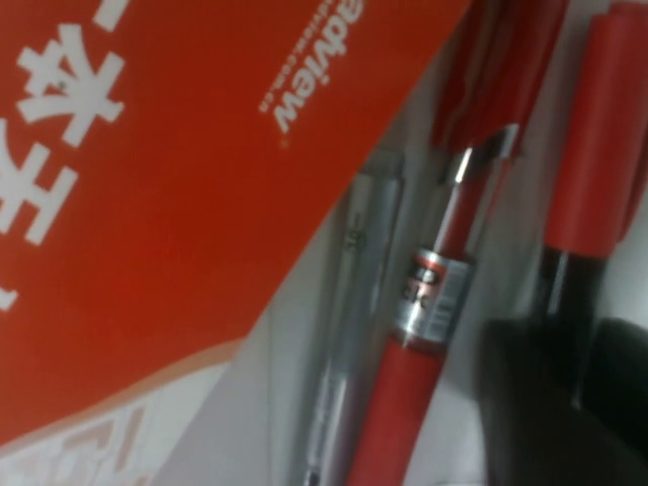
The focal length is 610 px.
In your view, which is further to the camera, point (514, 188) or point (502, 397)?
point (514, 188)

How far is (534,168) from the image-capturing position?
112mm

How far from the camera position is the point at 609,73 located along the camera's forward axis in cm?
9.7

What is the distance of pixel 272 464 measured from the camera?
0.13m

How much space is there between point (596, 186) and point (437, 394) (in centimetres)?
5.1

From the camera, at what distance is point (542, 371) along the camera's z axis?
0.295ft

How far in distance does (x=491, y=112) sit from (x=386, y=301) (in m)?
0.04

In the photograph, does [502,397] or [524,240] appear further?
[524,240]

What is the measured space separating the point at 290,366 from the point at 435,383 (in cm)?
2.8

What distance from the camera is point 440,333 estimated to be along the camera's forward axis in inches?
4.19

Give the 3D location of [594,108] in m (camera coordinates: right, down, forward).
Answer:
(0.044, -0.023, 0.098)

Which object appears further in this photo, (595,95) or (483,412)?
(483,412)

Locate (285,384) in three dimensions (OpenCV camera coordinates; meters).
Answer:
(-0.006, 0.026, 0.120)

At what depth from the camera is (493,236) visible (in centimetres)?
11.5

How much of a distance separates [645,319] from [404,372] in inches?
2.18

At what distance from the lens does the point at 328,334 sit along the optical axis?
0.12 meters

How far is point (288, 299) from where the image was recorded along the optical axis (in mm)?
114

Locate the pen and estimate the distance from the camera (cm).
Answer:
(597,152), 9.9 cm
